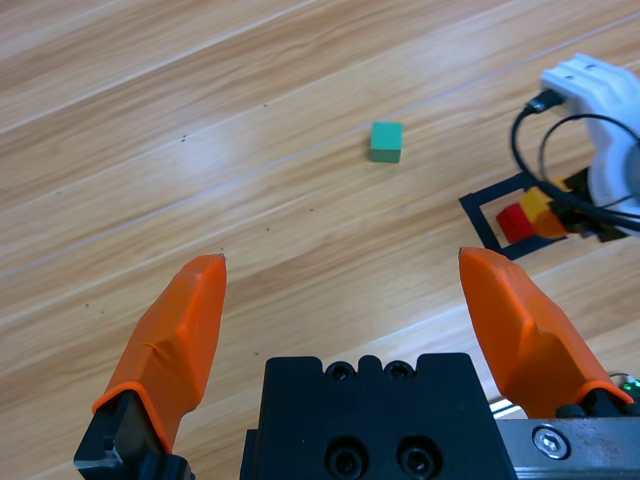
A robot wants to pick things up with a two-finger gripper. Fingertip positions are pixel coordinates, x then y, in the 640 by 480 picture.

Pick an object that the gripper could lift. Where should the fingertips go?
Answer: [[364, 146], [408, 147]]

